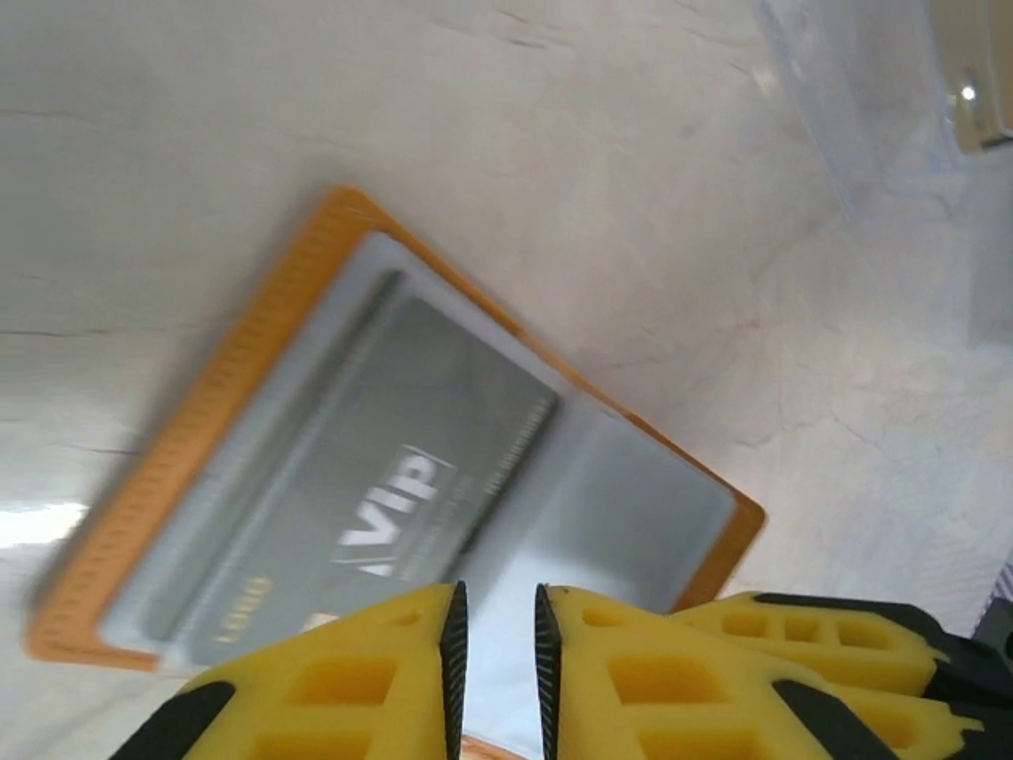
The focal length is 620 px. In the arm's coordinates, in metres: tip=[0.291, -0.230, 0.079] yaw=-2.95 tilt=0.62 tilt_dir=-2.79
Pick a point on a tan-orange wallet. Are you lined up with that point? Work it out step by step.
Tan-orange wallet: pixel (285, 303)
Going straight down, the gripper lands at: (359, 477)
Gap right in the image ≈ -0.009 m
Gap up in the image ≈ 0.038 m
Image right, in the arm's axes = (cos(yaw), sin(yaw)) = (cos(-2.95), sin(-2.95)) = (-0.982, -0.190)
Image up, in the arm's axes = (-sin(yaw), cos(yaw)) = (0.190, -0.982)
Move = gap right × image right + gap up × image up = -0.009 × (-0.982, -0.190) + 0.038 × (0.190, -0.982) = (0.016, -0.036) m
Target = tip + move = (0.291, -0.230) + (0.016, -0.036) = (0.307, -0.266) m
Distance to move = √(0.016² + (-0.036)²) = 0.039 m
Lined up (within 0.02 m)? 0.039 ≥ 0.02, so no
